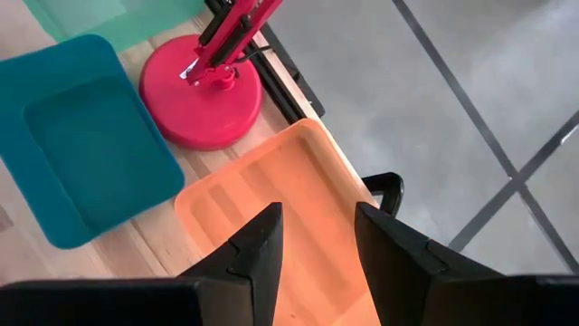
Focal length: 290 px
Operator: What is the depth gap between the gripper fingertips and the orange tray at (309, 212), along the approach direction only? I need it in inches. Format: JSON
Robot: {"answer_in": 9.9}
